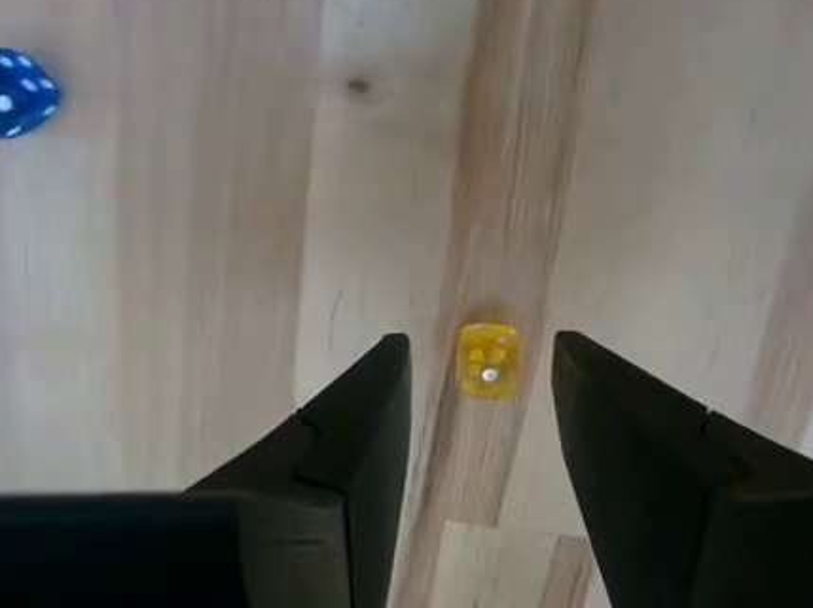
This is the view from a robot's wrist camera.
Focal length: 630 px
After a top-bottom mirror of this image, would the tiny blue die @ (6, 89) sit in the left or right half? left
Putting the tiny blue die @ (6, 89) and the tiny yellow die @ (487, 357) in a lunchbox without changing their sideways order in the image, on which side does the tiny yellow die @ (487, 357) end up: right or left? right
